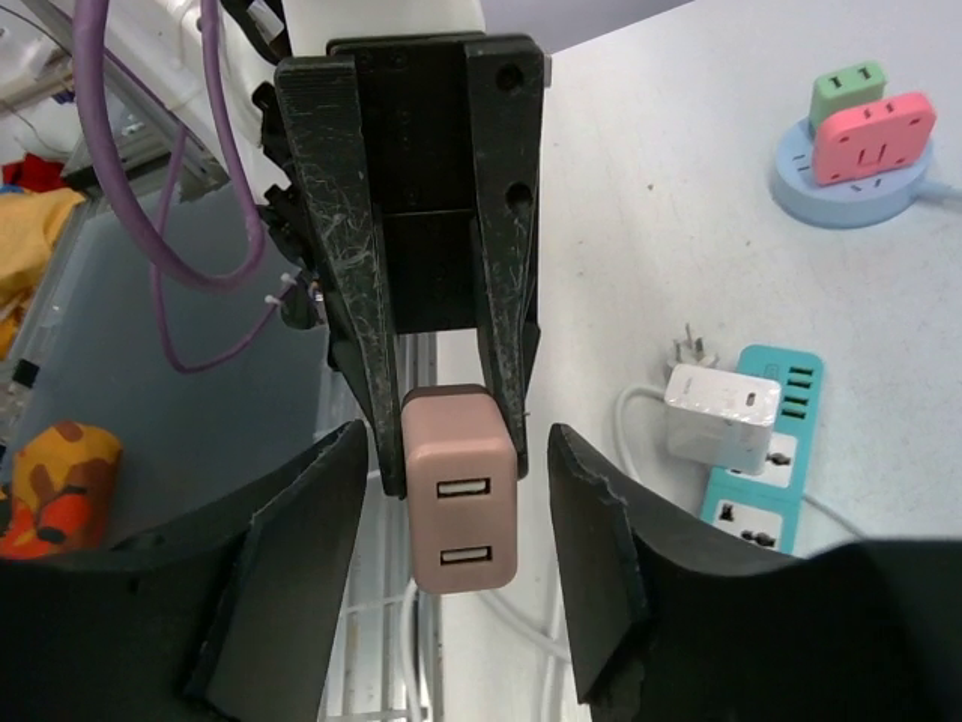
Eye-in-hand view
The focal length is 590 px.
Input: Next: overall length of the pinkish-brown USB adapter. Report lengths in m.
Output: about 0.05 meters
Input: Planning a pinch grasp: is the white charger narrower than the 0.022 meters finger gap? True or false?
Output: false
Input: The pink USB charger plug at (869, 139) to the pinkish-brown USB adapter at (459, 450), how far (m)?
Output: about 0.39 meters
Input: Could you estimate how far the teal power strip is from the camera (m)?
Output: about 0.32 meters
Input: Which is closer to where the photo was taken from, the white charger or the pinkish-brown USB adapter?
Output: the pinkish-brown USB adapter
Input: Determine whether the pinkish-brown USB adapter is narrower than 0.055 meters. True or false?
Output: true
